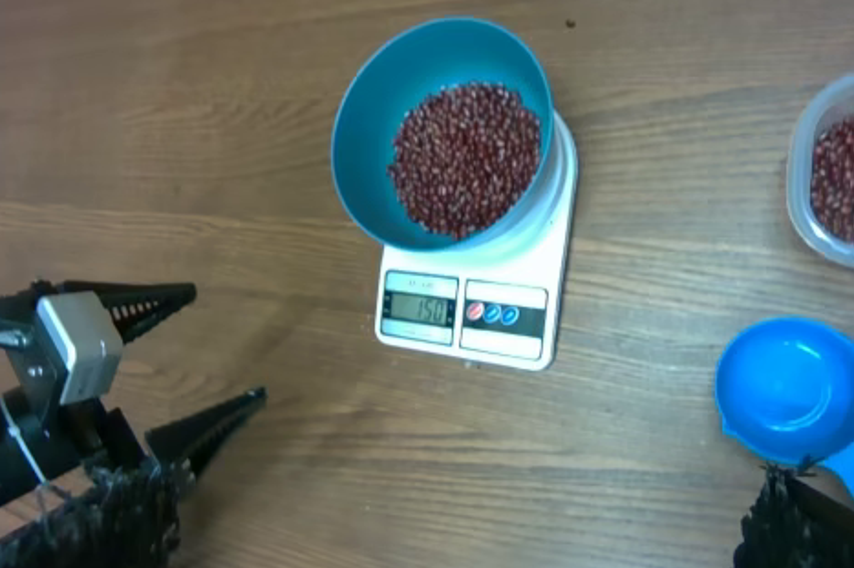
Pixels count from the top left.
What does the arm have to do, in the gripper's frame, to bring its fingertips to the bowl @ (450, 52) (mm)?
left: 16 millimetres / up: 47 millimetres / forward: 401 millimetres
you're the gripper. is the scale @ (467, 300) less than 200 millimetres from your fingertips? (yes/no)
no
Is the small blue scoop @ (796, 380) located at the right of the gripper, in this picture? (yes/no)
yes
From the jaws, how far left or right is the display @ (414, 307) (mm)?
left: 48 millimetres
